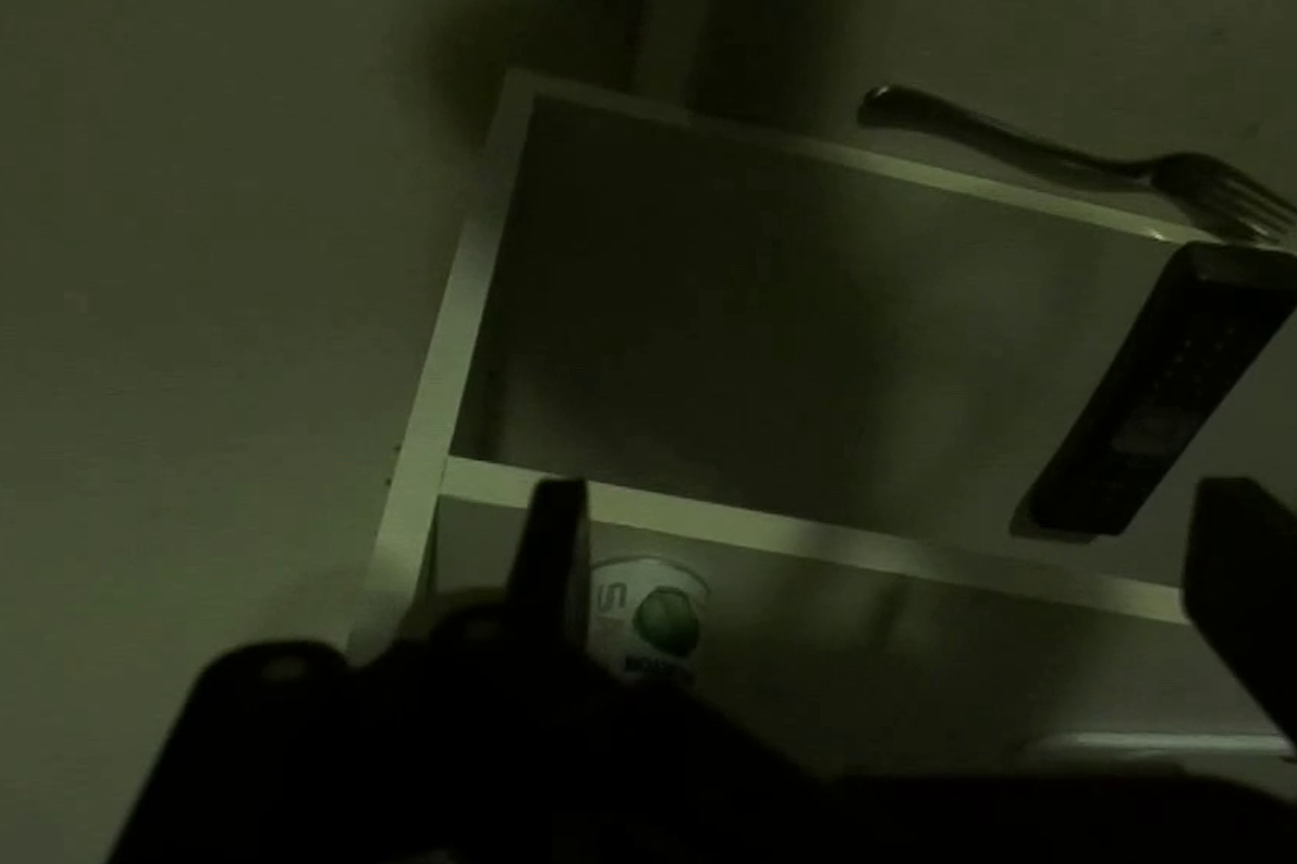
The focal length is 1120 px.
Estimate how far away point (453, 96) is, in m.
1.015
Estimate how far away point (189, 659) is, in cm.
64.1
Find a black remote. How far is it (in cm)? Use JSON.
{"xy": [1169, 390], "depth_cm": 50.8}
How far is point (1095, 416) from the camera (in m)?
0.544
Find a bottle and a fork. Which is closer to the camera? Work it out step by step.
Bottle: pixel (660, 617), depth ≈ 35.8 cm
Fork: pixel (1070, 159), depth ≈ 45.2 cm
Comparison: 35.8 < 45.2
Closer: bottle
